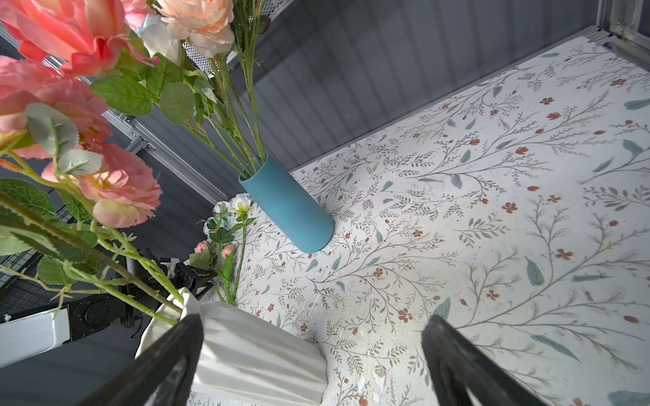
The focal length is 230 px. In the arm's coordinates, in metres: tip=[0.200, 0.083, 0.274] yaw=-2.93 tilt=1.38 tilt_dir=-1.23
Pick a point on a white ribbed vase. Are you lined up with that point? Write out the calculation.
White ribbed vase: pixel (246, 337)
Going straight down, the gripper lands: below the image
Offset right in the image ≈ -0.154 m
Offset up in the image ≈ 0.060 m
Image right, in the arm's axes = (cos(yaw), sin(yaw)) = (cos(-2.93), sin(-2.93)) = (-0.978, -0.210)
Image up, in the arm's axes = (-sin(yaw), cos(yaw)) = (0.210, -0.978)
Move = offset right * image right + offset up * image up = -0.154 * (-0.978, -0.210) + 0.060 * (0.210, -0.978) = (0.163, -0.026) m
Goal = tip + move = (0.200, 0.083) + (0.163, -0.026) = (0.363, 0.057) m
Distance to move = sqrt(0.163^2 + (-0.026)^2) = 0.165 m
Lined up (within 0.02 m)? 0.165 >= 0.02, so no
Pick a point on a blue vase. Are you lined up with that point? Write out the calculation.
Blue vase: pixel (288, 207)
Going straight down, the gripper lands: below the image
Offset right in the image ≈ -0.139 m
Offset up in the image ≈ 0.275 m
Image right, in the arm's axes = (cos(yaw), sin(yaw)) = (cos(-2.93), sin(-2.93)) = (-0.978, -0.210)
Image up, in the arm's axes = (-sin(yaw), cos(yaw)) = (0.210, -0.978)
Move = offset right * image right + offset up * image up = -0.139 * (-0.978, -0.210) + 0.275 * (0.210, -0.978) = (0.194, -0.240) m
Goal = tip + move = (0.200, 0.083) + (0.194, -0.240) = (0.394, -0.157) m
Distance to move = sqrt(0.194^2 + (-0.240)^2) = 0.309 m
Lined up (within 0.02 m)? 0.309 >= 0.02, so no
